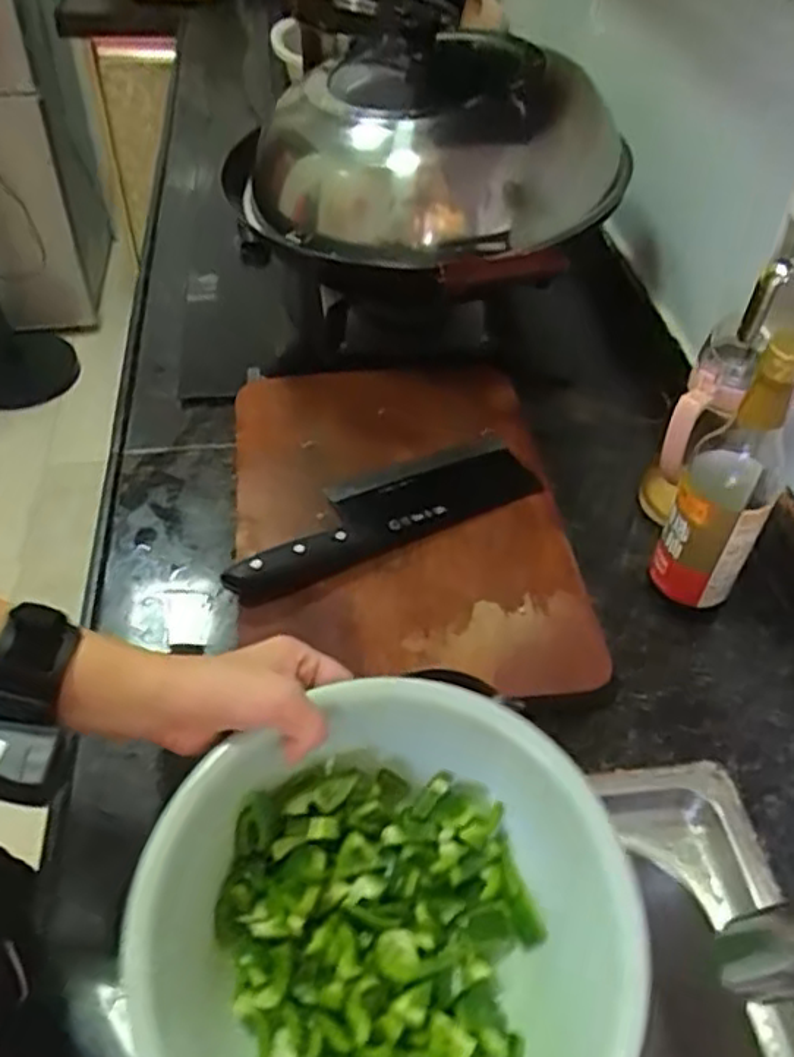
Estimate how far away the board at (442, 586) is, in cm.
70.2
